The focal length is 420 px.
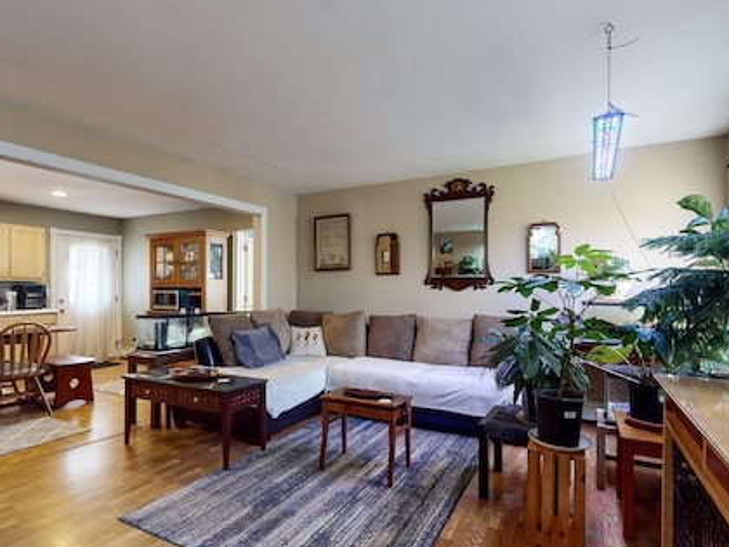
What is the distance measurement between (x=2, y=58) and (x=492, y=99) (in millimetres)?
2866

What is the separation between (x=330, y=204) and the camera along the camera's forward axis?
17.8 ft

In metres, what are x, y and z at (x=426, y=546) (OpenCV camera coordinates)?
(0.30, 1.31, 1.98)

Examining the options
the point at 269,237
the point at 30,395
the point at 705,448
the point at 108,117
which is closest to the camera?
the point at 705,448

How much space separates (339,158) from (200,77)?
1784 millimetres

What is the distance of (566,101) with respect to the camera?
2.88 meters

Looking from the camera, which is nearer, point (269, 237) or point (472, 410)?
point (472, 410)

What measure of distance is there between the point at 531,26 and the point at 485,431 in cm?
215

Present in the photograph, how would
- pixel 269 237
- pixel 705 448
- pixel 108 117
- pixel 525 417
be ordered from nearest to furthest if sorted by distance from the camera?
pixel 705 448, pixel 525 417, pixel 108 117, pixel 269 237

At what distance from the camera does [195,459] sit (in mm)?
2968

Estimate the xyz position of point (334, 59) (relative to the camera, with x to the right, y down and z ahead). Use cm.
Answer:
(-16, -116, 234)

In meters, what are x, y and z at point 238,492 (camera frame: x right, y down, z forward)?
(-0.76, 1.32, 2.49)

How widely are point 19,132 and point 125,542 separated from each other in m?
2.73

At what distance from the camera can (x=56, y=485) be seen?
2553mm

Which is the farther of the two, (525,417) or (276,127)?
(276,127)

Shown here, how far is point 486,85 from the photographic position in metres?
2.65

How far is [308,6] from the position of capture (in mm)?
1890

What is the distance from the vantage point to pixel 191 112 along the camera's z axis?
119 inches

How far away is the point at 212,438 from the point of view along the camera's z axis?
3384mm

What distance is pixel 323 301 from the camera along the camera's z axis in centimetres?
543

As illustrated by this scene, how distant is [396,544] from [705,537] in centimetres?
124

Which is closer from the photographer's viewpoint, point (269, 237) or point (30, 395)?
point (30, 395)

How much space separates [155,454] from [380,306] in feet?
9.25
